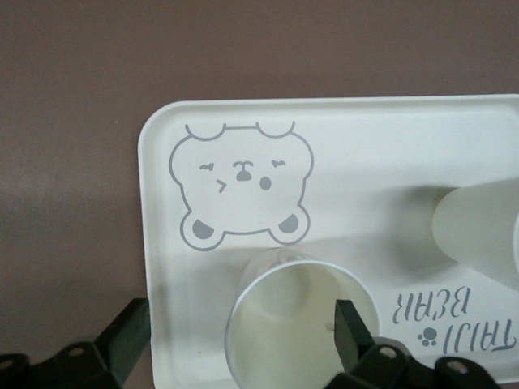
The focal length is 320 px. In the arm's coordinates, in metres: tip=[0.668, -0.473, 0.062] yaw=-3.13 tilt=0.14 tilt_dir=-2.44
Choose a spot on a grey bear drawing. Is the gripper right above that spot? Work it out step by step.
Grey bear drawing: pixel (241, 184)
Spot straight below the gripper: (238, 285)
Error right in the picture ~ 0.004 m
Error up in the picture ~ 0.072 m
Picture right, in the arm's axes = (cos(yaw), sin(yaw)) = (cos(-3.13), sin(-3.13)) = (-1.000, -0.012)
Picture up, in the arm's axes = (-sin(yaw), cos(yaw)) = (0.012, -1.000)
Move = error right * picture right + error up * picture up = 0.004 * (-1.000, -0.012) + 0.072 * (0.012, -1.000) = (-0.003, -0.072) m
Target = tip + move = (0.668, -0.473) + (-0.003, -0.072) = (0.665, -0.545) m
Length of the move = sqrt((-0.003)**2 + (-0.072)**2) = 0.072 m
Lined up (within 0.02 m)? 0.072 >= 0.02, so no
